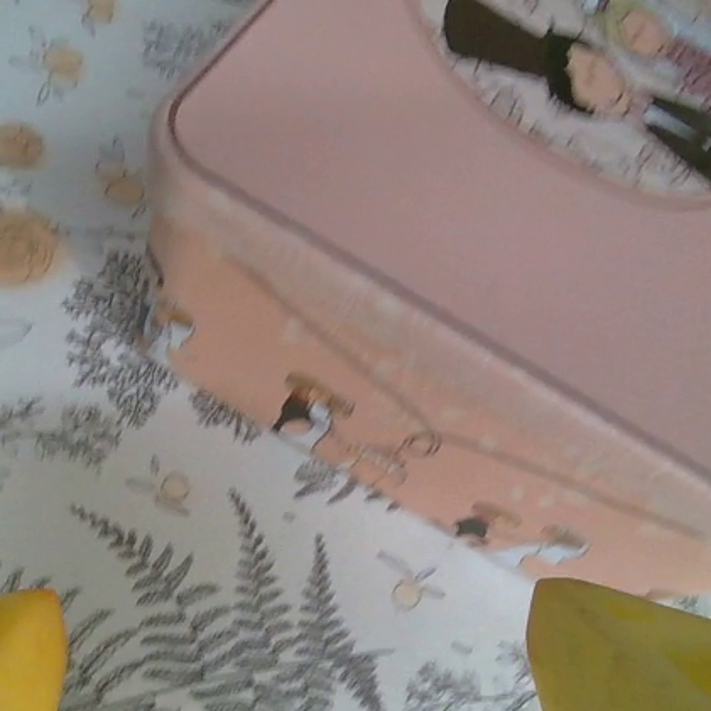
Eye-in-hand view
Q: Estimate the distance from the camera to the pink box seen at (475,287).
Options: 131 millimeters | 266 millimeters | 379 millimeters | 186 millimeters
A: 131 millimeters
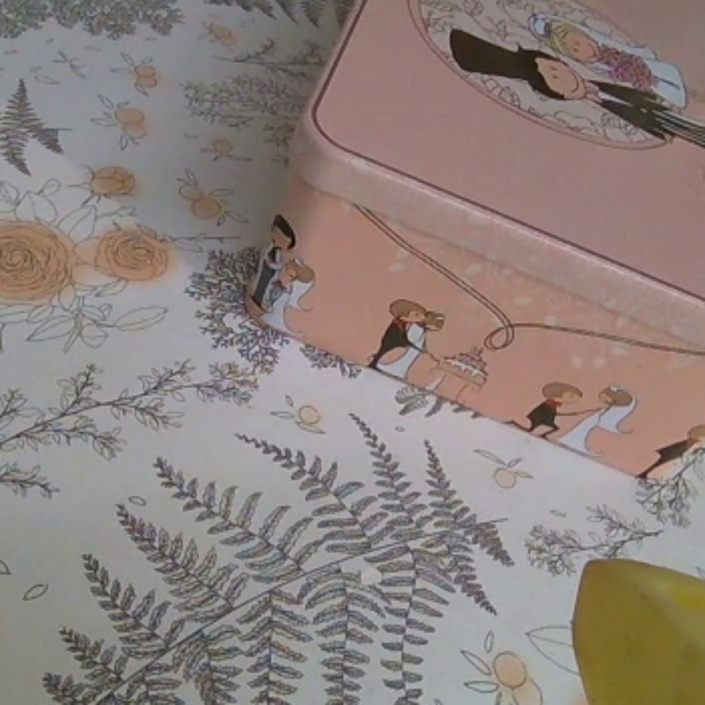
Q: Estimate the distance from the camera to the pink box seen at (541,223).
Options: 230 millimeters | 456 millimeters
A: 230 millimeters
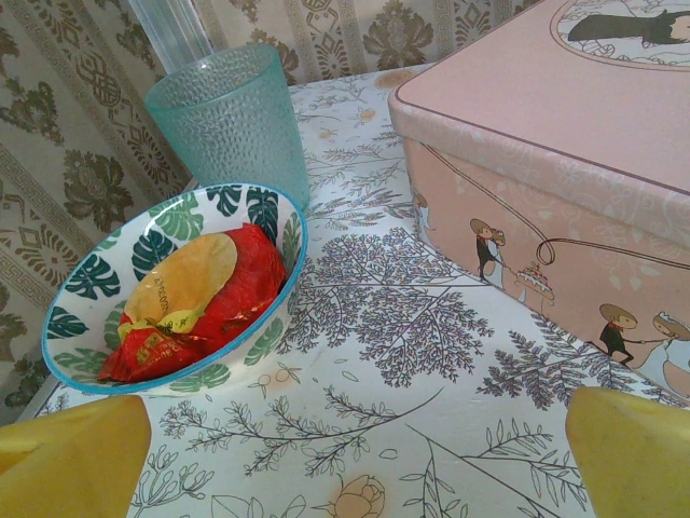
Q: Estimate the distance from the camera to the pink box seen at (547,140).
Options: 136 millimeters | 79 millimeters
A: 136 millimeters
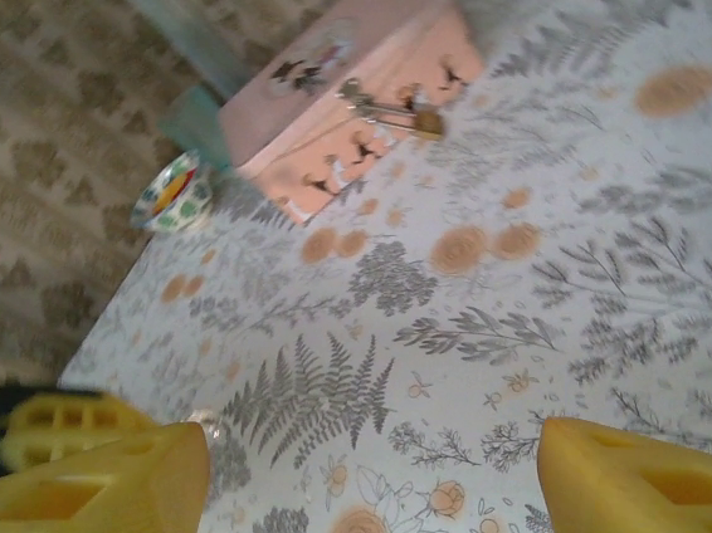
Q: Estimate the distance from the camera to the small silvery key seen at (427,126).
Options: 427 millimeters | 606 millimeters
A: 427 millimeters
